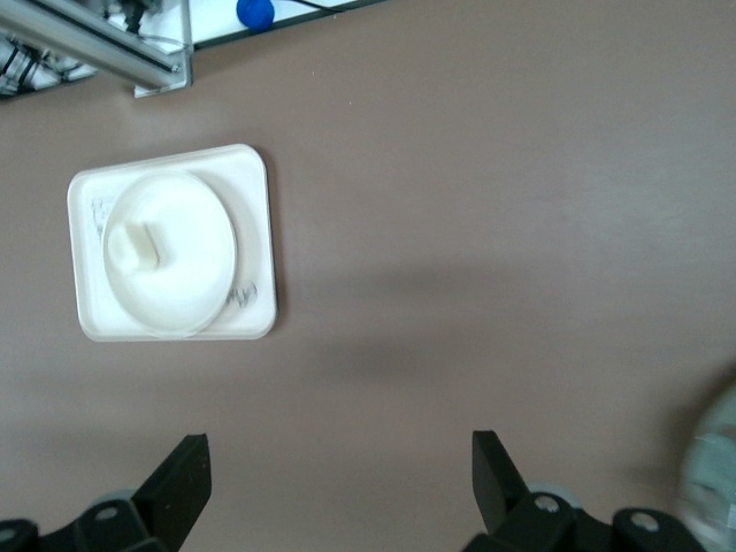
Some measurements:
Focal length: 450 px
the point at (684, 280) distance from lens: 37.6 cm
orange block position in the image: Orange block not found
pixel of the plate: (190, 270)
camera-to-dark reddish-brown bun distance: Not in the image
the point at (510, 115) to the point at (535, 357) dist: 22.8 cm
